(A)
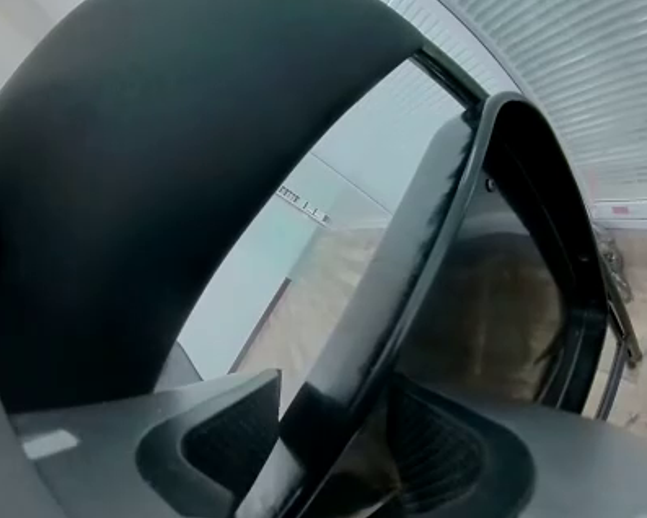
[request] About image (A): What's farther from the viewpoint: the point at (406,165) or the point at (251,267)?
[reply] the point at (251,267)
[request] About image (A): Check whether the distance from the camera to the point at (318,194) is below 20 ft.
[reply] yes
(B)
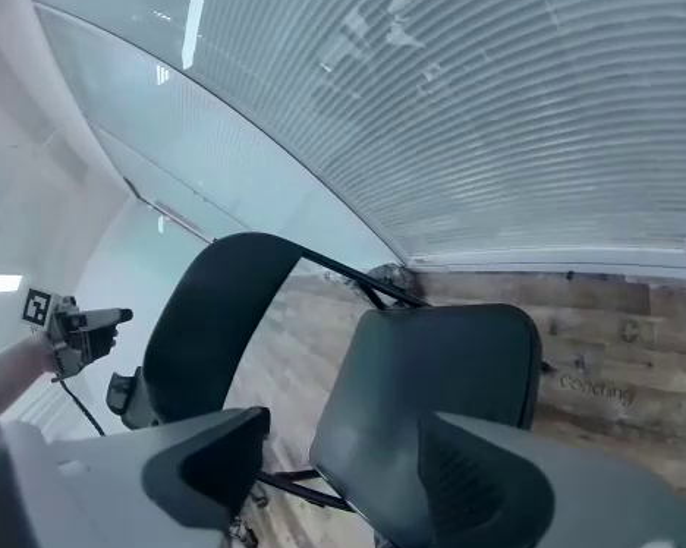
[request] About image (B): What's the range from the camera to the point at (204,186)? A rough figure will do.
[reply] roughly 5 ft
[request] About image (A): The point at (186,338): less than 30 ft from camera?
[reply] yes
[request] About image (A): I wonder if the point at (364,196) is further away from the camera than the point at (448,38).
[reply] yes
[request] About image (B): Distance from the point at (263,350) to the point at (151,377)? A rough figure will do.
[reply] roughly 6 ft
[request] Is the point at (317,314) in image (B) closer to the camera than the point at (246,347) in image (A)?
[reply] yes
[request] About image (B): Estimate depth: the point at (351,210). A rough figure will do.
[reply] roughly 3 ft
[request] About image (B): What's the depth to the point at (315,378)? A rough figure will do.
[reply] roughly 4 ft
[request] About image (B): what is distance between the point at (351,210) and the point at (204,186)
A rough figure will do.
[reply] roughly 4 ft
